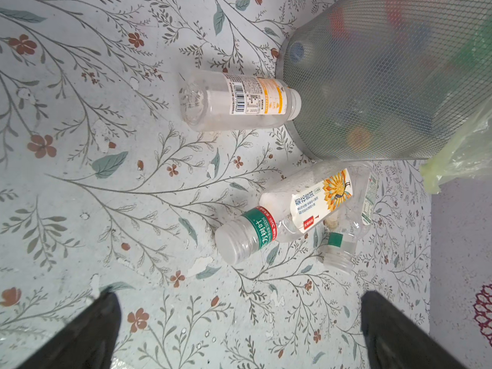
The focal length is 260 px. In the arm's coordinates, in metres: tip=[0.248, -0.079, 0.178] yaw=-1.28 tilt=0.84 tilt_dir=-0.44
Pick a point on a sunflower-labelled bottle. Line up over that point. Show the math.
Sunflower-labelled bottle: pixel (304, 198)
Spot straight below the gripper: (125, 242)
Gap right in the picture ≈ 0.179 m
Gap up in the picture ≈ 0.035 m
Picture right, in the arm's axes = (cos(yaw), sin(yaw)) = (cos(-1.28), sin(-1.28)) = (0.287, -0.958)
Picture up, in the arm's axes = (-sin(yaw), cos(yaw)) = (0.958, 0.287)
Move = gap right · picture right + gap up · picture up = 0.179 · (0.287, -0.958) + 0.035 · (0.958, 0.287) = (0.085, -0.161) m
Target = tip + move = (0.248, -0.079) + (0.085, -0.161) = (0.333, -0.240) m
Length of the move = √(0.085² + (-0.161)²) = 0.182 m
Lined up before moving (within 0.02 m)? 0.182 ≥ 0.02, so no
